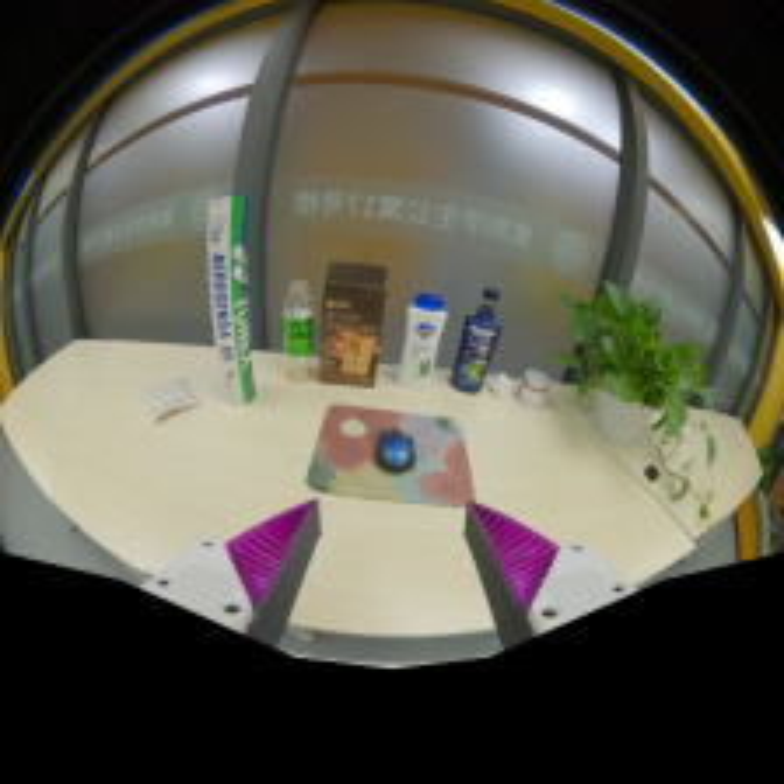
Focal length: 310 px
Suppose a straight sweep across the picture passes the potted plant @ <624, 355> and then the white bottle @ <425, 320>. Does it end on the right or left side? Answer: left
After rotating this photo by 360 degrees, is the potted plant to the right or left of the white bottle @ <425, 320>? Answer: right
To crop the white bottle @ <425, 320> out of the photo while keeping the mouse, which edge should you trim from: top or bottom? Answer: top
